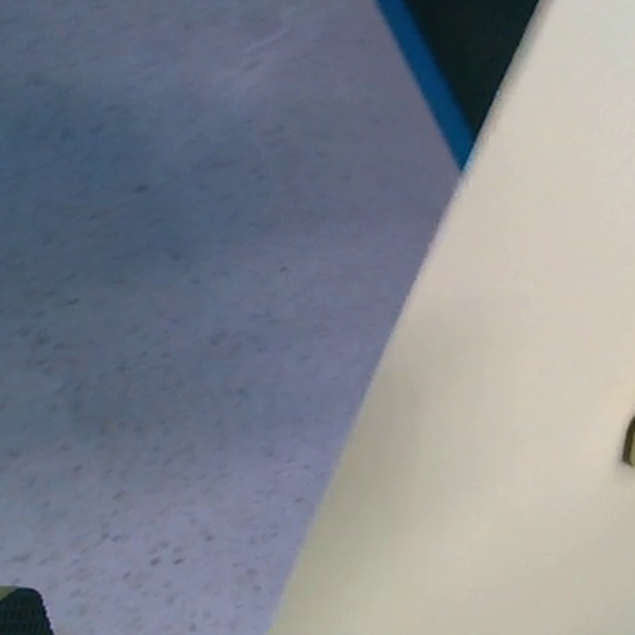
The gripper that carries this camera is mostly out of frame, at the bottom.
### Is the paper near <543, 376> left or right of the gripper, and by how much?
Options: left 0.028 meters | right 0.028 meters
right 0.028 meters

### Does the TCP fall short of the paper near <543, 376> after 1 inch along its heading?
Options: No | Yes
Yes

